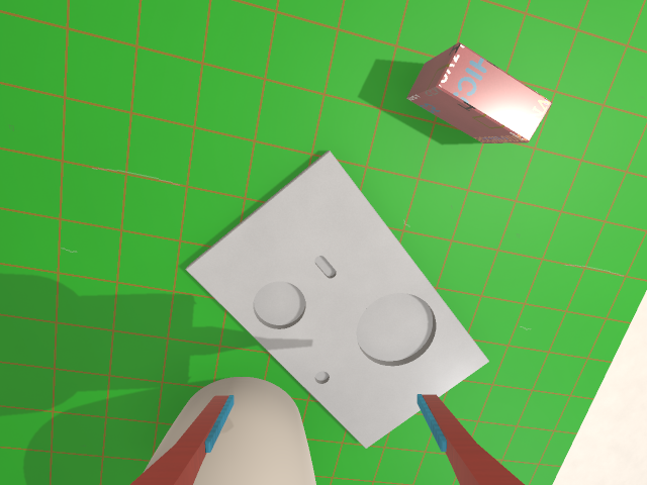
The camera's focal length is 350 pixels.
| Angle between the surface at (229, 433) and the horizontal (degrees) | 84 deg |
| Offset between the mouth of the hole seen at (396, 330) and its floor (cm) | 0.5 cm |
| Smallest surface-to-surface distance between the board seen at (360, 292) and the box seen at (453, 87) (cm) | 4.9 cm |
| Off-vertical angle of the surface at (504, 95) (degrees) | 90 deg |
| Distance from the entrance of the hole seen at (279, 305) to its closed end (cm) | 0.5 cm |
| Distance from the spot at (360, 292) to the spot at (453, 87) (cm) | 11.6 cm |
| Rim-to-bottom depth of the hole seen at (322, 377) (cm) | 0.3 cm |
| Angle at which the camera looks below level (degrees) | 74 deg |
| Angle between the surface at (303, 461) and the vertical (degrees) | 7 deg |
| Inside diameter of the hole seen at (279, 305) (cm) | 3.0 cm |
